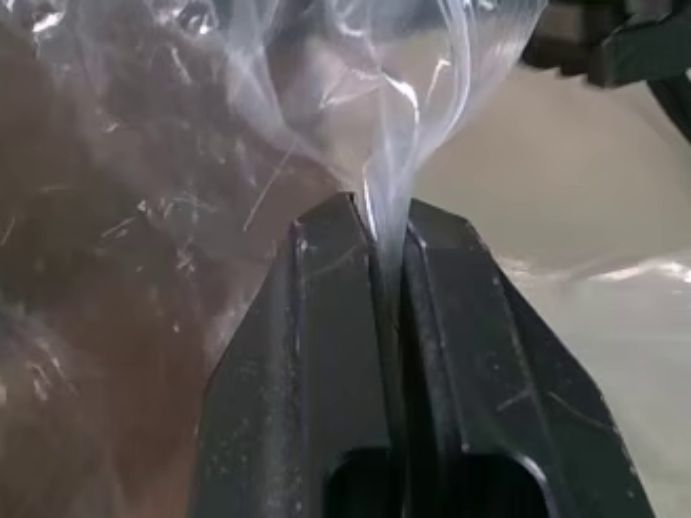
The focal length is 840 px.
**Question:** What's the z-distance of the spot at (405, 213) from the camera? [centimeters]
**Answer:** about 8.5 cm

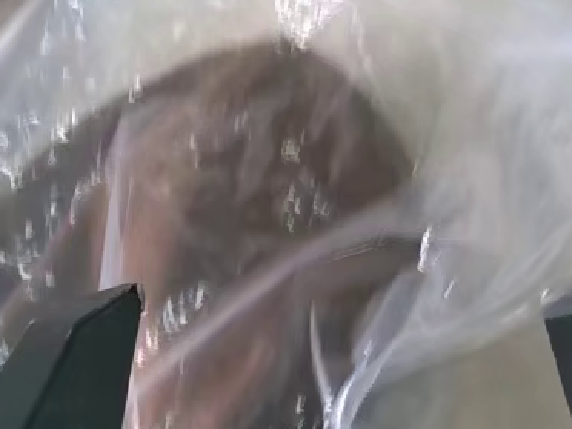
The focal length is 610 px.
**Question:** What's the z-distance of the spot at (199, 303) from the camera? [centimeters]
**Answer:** about 13.5 cm

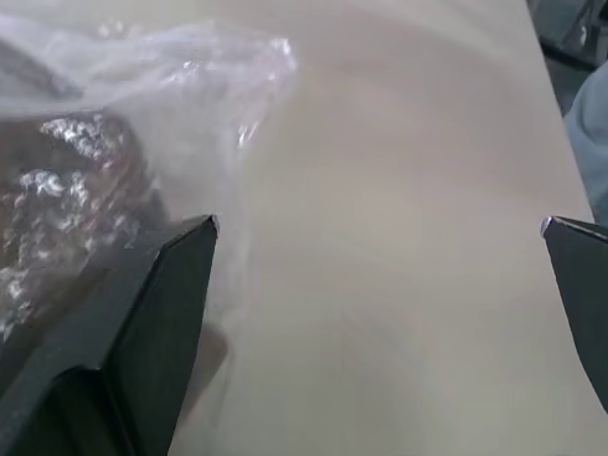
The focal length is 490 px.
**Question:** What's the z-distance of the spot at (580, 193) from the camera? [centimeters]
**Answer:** about 19.0 cm

